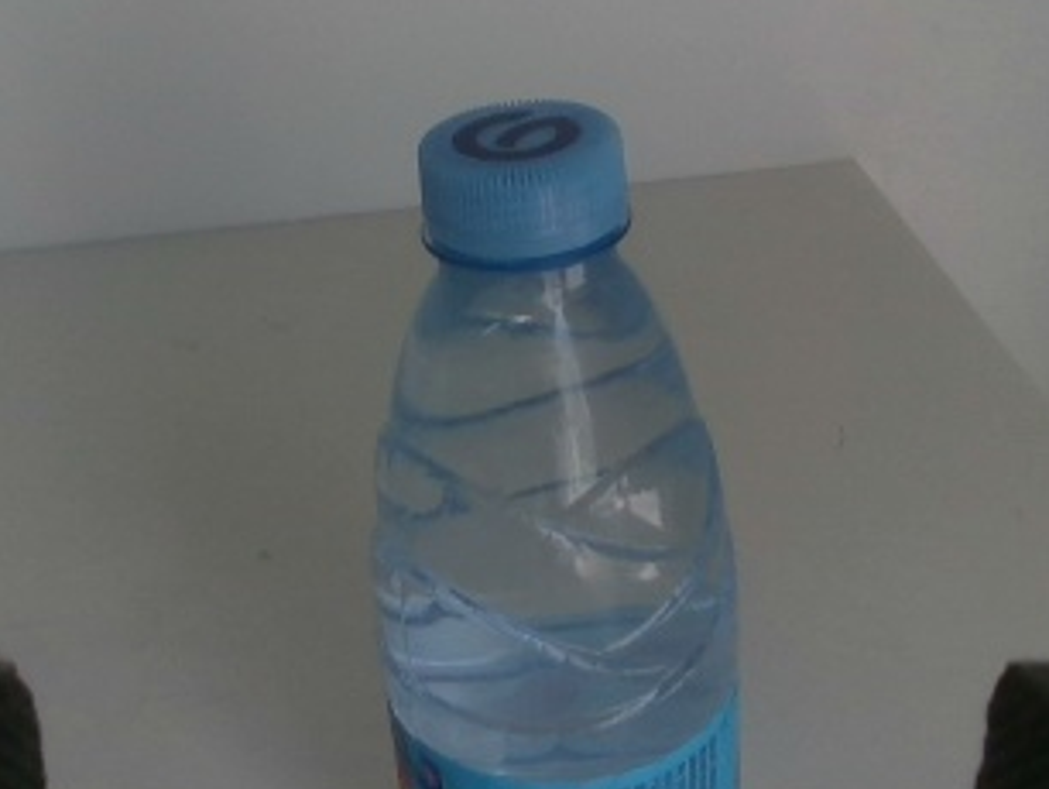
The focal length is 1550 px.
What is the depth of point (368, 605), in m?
0.41
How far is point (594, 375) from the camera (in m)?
0.24
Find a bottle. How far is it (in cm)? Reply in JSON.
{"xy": [550, 543], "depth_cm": 24.5}
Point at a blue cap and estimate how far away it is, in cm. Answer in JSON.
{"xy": [519, 162], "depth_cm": 22.6}
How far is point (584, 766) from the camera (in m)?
0.26
